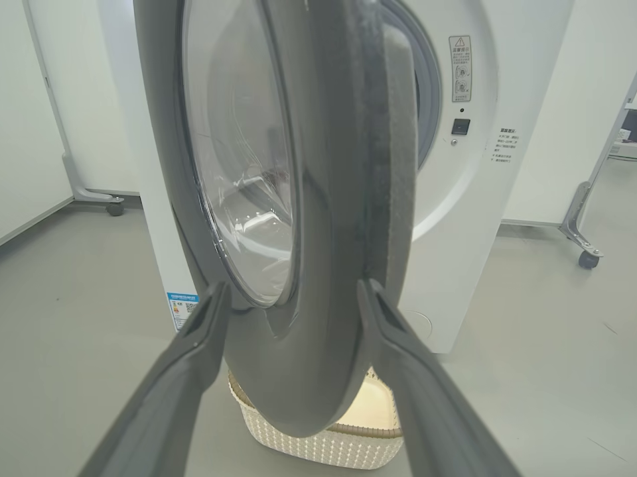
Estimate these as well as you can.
How far does the camera sit from the point at column 465, row 372 in cm?
I'd say 65.6cm.

Estimate the distance from the camera to the point at column 106, row 113. Measure in cm.
Somewhere near 101.5cm.

The point at column 340, row 377 — depth in cm?
Looks like 14.3cm.

Can you tell me whether the point at column 105, row 272 or the point at column 539, row 165 is closer to the camera?
The nearer one is the point at column 105, row 272.

How far does the point at column 468, row 342 lie from the point of view of this shot in cm?
About 73.1cm from the camera.

Find the distance between the point at column 611, row 216 and the camera. Measure in cm.
I'd estimate 147.4cm.

